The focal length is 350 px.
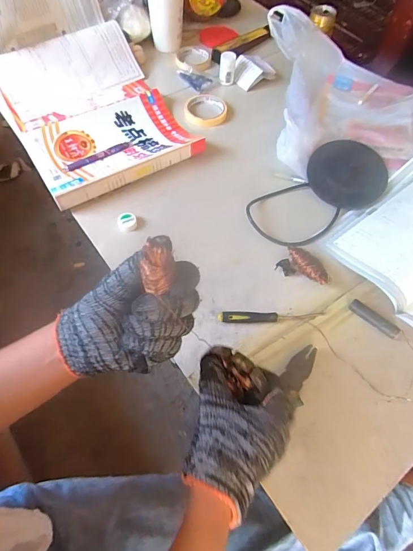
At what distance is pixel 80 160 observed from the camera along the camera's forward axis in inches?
26.28

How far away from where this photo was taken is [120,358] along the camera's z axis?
29.4cm

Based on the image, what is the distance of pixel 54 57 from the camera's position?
0.743m

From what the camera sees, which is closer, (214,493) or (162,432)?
(214,493)

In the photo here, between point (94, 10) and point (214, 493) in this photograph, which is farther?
point (94, 10)

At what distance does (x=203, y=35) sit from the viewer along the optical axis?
89.3cm

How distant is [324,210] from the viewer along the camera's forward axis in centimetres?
62.4

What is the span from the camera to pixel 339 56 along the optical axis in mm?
779

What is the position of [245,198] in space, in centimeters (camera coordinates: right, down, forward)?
(7.0, -13.8, 62.2)

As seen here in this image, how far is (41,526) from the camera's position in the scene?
0.321 m

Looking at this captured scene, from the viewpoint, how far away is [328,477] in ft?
1.360

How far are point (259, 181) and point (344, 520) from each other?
20.51 inches

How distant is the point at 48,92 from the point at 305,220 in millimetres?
600

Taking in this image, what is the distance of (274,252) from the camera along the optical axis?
57.2 centimetres

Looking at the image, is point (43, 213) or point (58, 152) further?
point (43, 213)

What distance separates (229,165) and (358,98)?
340 mm

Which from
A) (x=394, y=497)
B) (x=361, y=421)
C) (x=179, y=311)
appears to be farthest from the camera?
(x=394, y=497)

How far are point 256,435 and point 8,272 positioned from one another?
103.1 centimetres

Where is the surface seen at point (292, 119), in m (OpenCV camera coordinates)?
(0.153, -0.278, 0.617)

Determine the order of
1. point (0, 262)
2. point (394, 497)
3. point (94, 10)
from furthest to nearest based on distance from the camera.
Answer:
point (0, 262) → point (94, 10) → point (394, 497)

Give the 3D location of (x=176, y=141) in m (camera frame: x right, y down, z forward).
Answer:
(-0.061, -0.267, 0.692)

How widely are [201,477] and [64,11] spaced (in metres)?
0.965

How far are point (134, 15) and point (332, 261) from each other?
745 millimetres
